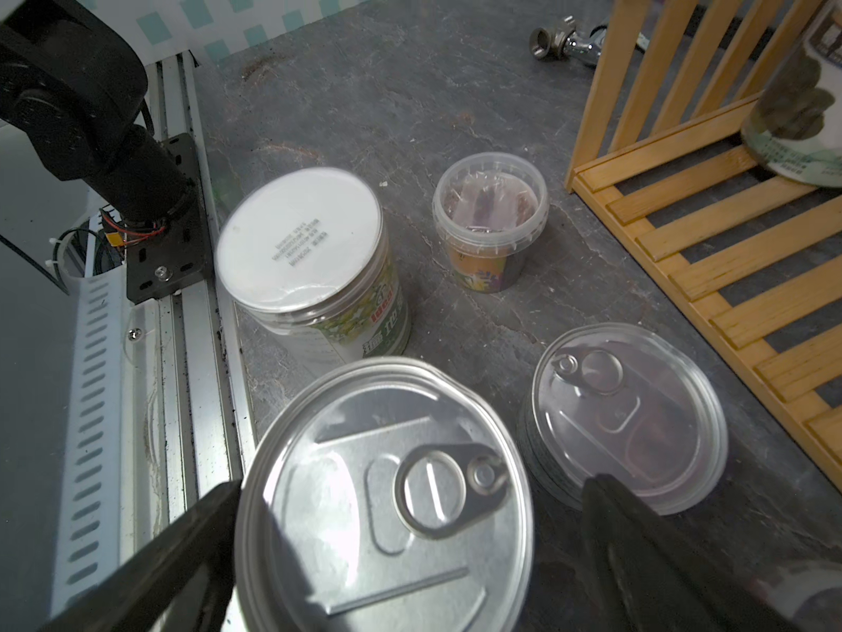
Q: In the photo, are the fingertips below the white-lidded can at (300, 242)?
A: Yes.
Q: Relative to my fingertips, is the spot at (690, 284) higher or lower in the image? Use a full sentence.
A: In the image, the spot at (690, 284) appears higher than the fingertips.
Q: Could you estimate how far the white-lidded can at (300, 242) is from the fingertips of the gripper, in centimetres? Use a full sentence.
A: The gap from the gripper tips to the white-lidded can at (300, 242) is around 12.2 cm.
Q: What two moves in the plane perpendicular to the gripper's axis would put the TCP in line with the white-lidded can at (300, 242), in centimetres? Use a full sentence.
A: The sideways and vertical offset from the gripper's axis to the white-lidded can at (300, 242) is 5.6 cm left and 3.8 cm up.
